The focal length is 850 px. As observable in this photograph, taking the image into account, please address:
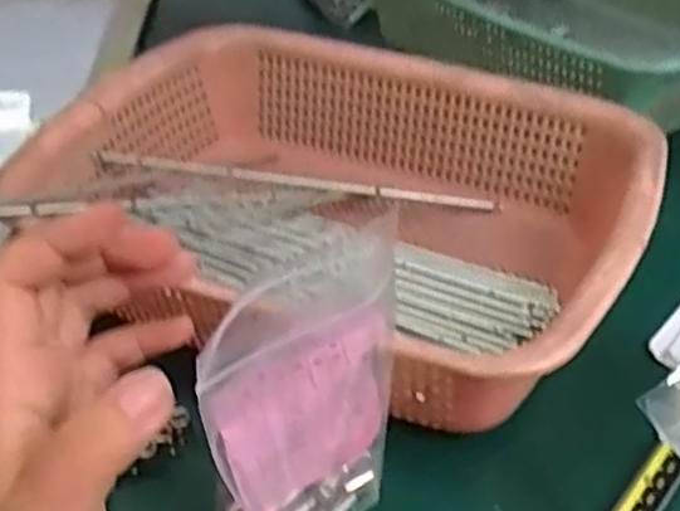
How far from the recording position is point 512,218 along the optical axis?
0.504 meters

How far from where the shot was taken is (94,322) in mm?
292

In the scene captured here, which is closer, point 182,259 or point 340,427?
point 182,259

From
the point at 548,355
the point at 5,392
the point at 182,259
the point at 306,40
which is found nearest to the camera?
the point at 5,392

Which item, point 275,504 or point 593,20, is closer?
point 275,504

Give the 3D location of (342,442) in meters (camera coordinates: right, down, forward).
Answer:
(0.001, 0.073, 0.328)

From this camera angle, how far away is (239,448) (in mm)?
304

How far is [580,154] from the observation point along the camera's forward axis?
469 mm

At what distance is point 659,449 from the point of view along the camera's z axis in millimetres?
357

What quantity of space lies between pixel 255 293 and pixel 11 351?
75mm

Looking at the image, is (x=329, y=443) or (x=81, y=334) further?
(x=329, y=443)

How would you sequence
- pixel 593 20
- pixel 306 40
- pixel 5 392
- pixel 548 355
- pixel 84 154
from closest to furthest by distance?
pixel 5 392
pixel 548 355
pixel 84 154
pixel 306 40
pixel 593 20

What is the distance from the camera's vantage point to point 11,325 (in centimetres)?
24.4

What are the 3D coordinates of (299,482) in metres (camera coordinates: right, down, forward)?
(-0.016, 0.091, 0.336)

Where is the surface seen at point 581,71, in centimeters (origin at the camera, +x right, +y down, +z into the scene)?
(14.1, -10.7, 51.0)

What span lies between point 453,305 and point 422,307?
0.73 inches

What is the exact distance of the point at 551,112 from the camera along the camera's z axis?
467 mm

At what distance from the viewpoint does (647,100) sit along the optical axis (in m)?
0.499

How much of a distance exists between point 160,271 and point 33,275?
46mm

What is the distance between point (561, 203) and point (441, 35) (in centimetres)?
21.9

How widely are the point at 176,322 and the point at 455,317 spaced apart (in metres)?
0.150

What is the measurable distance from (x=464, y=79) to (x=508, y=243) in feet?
0.321

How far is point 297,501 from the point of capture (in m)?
0.343
